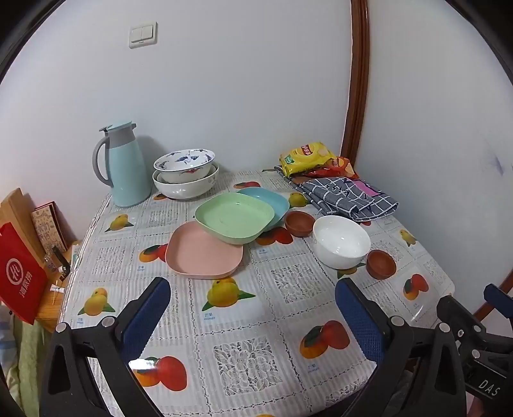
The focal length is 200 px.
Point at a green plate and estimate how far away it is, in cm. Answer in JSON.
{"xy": [236, 217], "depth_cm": 41.5}
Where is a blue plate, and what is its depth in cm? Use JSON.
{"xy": [275, 200], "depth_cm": 50.0}
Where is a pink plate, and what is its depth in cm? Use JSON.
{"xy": [195, 254], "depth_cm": 36.6}
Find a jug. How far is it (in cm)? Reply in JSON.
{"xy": [127, 178], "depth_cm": 45.3}
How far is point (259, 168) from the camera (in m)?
0.72
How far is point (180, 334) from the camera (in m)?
0.24
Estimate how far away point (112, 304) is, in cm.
26.0
